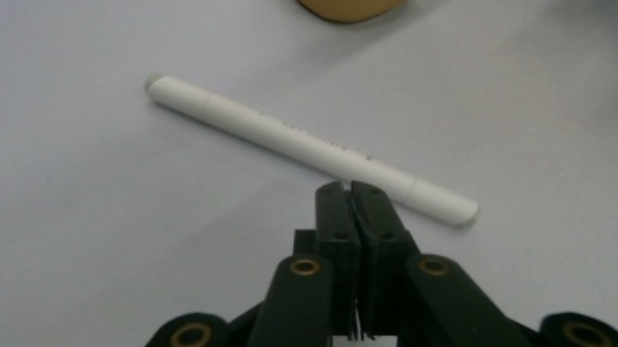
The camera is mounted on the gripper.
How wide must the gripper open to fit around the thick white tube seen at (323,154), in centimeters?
1.2 centimeters
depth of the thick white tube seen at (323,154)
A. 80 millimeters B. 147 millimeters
B
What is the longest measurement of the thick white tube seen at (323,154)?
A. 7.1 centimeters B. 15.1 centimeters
B
